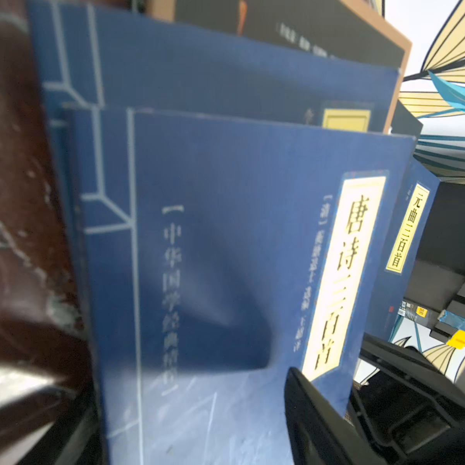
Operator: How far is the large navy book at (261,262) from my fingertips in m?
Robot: 0.048
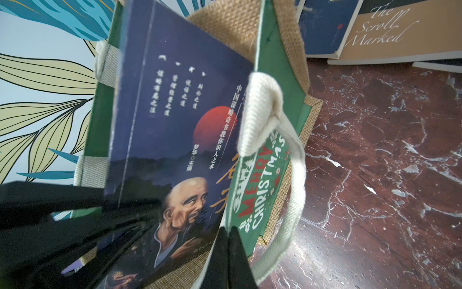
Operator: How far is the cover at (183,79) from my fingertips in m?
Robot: 0.089
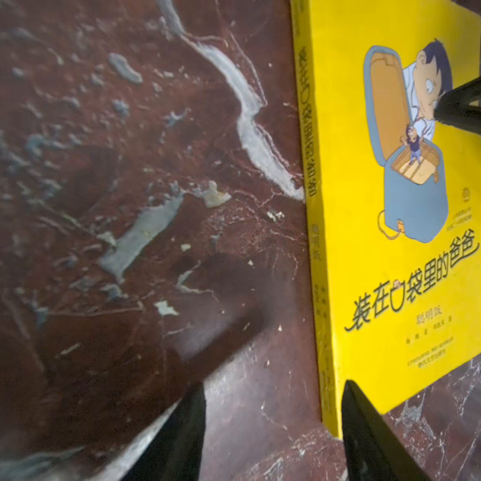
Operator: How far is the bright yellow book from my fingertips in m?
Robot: 0.115
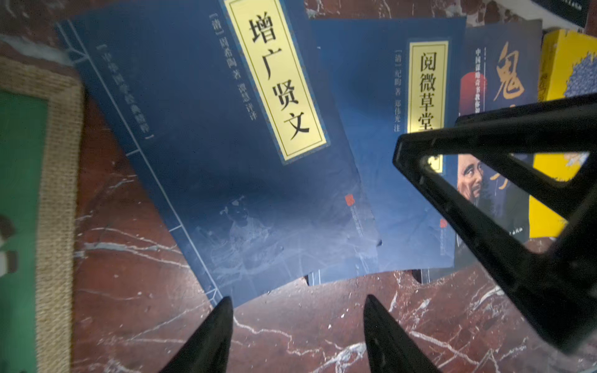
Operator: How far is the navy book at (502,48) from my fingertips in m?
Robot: 0.263
